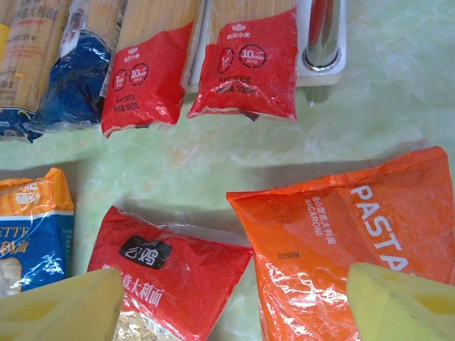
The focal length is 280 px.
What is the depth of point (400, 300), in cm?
6.5
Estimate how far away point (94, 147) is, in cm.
35.6
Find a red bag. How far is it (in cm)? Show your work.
Pixel: (170, 270)
Endpoints: (153, 318), (178, 234)
Size in the image = √((178 − 153)² + (318 − 234)²) = 88 px
True size ≈ 7.2 cm
Distance = focal length × true size ÷ size in the image = 280 × 7.2 ÷ 88 = 22.9 cm
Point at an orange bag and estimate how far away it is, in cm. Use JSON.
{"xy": [355, 220], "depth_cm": 21.8}
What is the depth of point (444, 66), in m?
0.268
